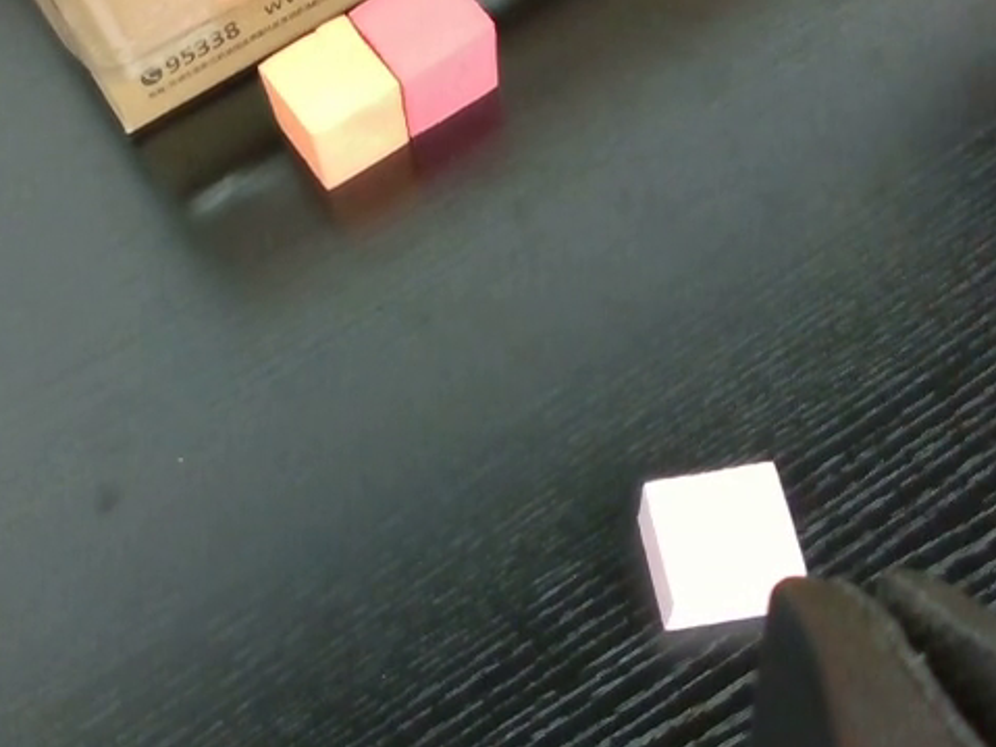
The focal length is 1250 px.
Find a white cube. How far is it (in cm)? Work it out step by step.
Location: (720, 546)
Endpoints: (708, 471), (736, 629)
Span in pixels = sqrt((736 - 708)**2 + (629 - 471)**2) = 160 px
Physical span ~ 4.8 cm
Depth = focal length * physical span / span in pixels = 1250 * 4.8 / 160 = 37.5 cm
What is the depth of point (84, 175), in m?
0.467
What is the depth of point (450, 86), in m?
0.441
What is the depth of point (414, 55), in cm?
42.6
